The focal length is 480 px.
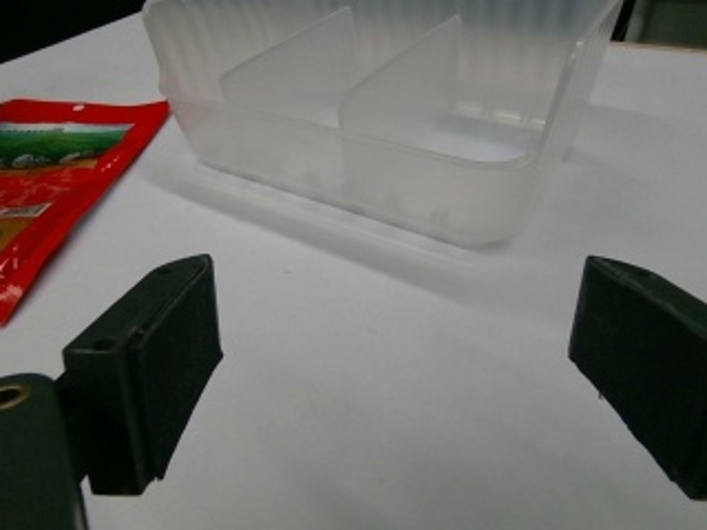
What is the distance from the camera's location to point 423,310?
0.670 feet

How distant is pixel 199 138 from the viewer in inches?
11.27

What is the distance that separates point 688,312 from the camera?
73 mm

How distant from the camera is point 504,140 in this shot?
29.9 centimetres

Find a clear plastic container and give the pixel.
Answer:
(460, 186)

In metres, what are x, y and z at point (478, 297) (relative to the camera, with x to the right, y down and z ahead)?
(0.054, 0.014, 0.207)

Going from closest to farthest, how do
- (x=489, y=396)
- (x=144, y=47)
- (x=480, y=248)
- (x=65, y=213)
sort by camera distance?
1. (x=489, y=396)
2. (x=480, y=248)
3. (x=65, y=213)
4. (x=144, y=47)

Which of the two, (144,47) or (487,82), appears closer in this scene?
(487,82)

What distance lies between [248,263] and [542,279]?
0.450 feet

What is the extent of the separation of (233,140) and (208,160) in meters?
0.037

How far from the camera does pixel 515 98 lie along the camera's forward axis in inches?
11.97

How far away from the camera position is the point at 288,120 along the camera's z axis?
0.232 meters

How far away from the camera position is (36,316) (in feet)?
0.732

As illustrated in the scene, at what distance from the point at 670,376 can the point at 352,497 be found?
4.26 inches

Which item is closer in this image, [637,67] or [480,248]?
[480,248]

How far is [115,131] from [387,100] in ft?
0.714

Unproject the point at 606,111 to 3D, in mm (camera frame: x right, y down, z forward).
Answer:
(166, -101, 313)

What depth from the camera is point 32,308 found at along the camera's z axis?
0.746ft
